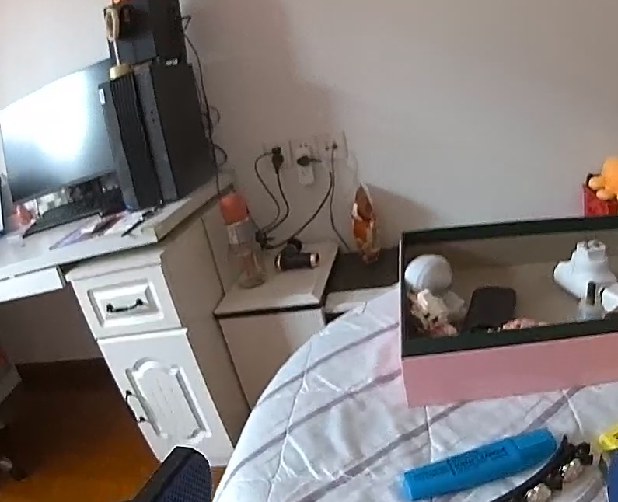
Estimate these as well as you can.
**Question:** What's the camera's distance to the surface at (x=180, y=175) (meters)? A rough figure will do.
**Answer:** I'd estimate 1.25 m.

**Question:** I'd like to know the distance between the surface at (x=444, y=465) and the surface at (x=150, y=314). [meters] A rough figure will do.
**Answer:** Around 0.97 m.

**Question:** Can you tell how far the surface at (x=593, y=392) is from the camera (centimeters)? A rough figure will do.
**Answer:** I'd estimate 31 cm.

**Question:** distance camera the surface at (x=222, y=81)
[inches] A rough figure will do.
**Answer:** Depth: 56 in.

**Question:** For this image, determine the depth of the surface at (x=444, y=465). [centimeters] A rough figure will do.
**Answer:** 27 cm or so.

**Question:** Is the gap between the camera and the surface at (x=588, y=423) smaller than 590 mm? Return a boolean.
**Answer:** True

